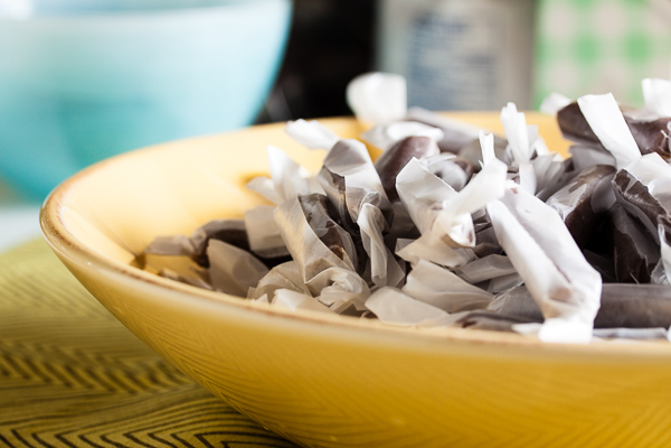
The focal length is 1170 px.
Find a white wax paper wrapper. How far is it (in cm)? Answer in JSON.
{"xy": [548, 263], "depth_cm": 37.1}
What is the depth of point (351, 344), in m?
0.322
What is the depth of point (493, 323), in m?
0.358
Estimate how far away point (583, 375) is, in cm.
31.3
